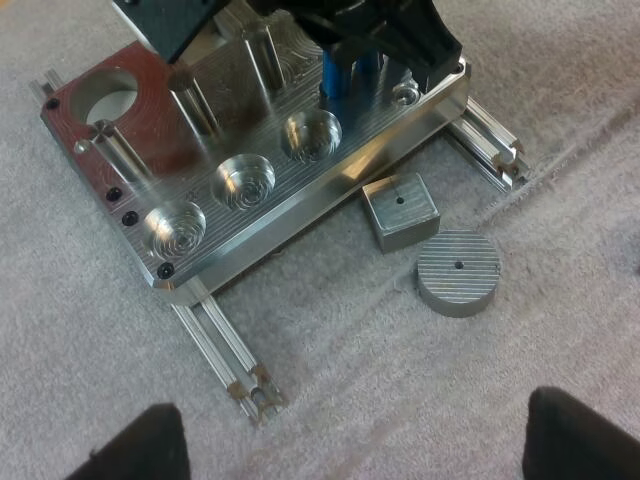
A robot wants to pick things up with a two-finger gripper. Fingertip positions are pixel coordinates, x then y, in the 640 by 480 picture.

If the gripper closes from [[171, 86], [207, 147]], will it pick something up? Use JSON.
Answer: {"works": true}

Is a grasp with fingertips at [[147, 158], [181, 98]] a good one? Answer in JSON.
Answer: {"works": false, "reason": "blocked"}

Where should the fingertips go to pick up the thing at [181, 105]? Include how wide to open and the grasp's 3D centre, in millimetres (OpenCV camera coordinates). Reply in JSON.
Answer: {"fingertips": [[170, 126], [224, 98]], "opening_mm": 39, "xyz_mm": [-87, -89, 393]}

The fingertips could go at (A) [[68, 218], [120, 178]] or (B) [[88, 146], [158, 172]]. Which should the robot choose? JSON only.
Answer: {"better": "B", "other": "finger_hits_object"}

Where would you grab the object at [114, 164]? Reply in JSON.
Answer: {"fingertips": [[97, 177], [149, 140]]}

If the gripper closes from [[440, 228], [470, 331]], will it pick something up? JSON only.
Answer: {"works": false, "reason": "blocked"}

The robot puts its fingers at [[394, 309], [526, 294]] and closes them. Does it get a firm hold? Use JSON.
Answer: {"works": true}

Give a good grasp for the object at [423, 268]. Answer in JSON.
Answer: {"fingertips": [[400, 270], [514, 286]]}

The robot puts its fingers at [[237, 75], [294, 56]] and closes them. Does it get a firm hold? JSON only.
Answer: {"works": true}

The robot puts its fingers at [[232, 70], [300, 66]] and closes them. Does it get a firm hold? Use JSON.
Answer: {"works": true}

